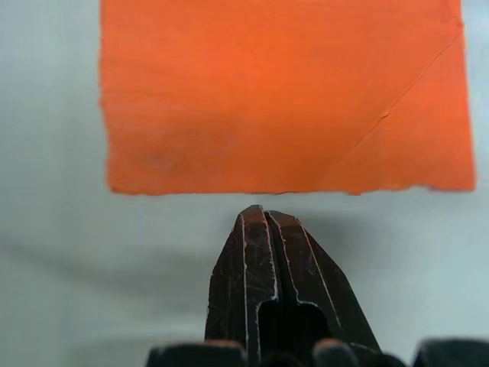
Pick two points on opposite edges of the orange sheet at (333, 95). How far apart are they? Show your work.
True size ≈ 13.7 cm
Endpoints: (101, 97), (466, 94)
Size in the image = sqrt((466 - 101)^2 + (97 - 94)^2) = 365 px
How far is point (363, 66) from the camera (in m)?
0.110
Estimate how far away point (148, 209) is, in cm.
9.6
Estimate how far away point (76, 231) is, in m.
0.093
